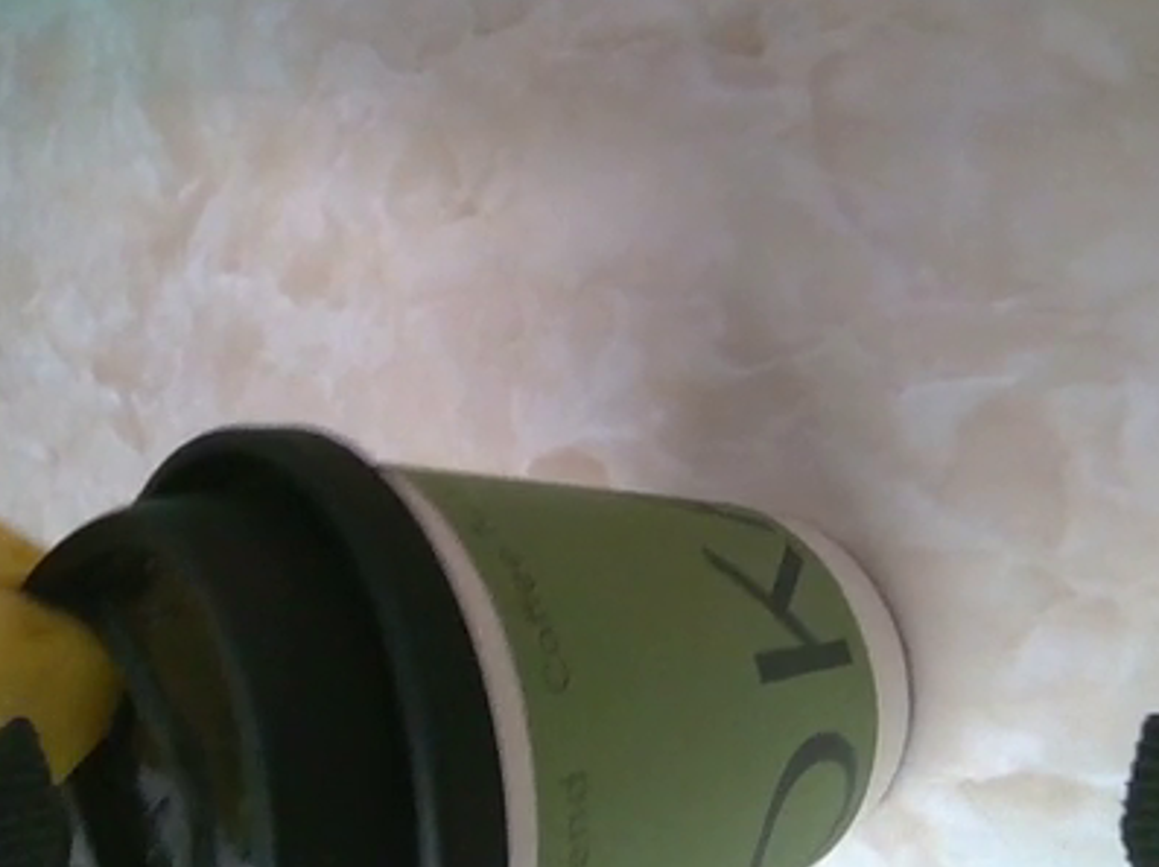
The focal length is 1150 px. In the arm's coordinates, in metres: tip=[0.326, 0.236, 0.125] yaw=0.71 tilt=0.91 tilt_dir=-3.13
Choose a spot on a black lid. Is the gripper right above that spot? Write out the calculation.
Black lid: at (290, 853)
Where the gripper would land: (1113, 612)
Offset right in the image ≈ -0.032 m
Offset up in the image ≈ -0.012 m
Image right, in the arm's axes = (cos(yaw), sin(yaw)) = (cos(0.71), sin(0.71)) = (0.758, 0.652)
Image up, in the arm's axes = (-sin(yaw), cos(yaw)) = (-0.652, 0.758)
Move = offset right × image right + offset up × image up = -0.032 × (0.758, 0.652) + (-0.012) × (-0.652, 0.758) = (-0.016, -0.030) m
Target = tip + move = (0.326, 0.236) + (-0.016, -0.030) = (0.310, 0.206) m
Distance to move = √((-0.016)² + (-0.030)²) = 0.034 m
Lined up (within 0.02 m)? 0.034 ≥ 0.02, so no
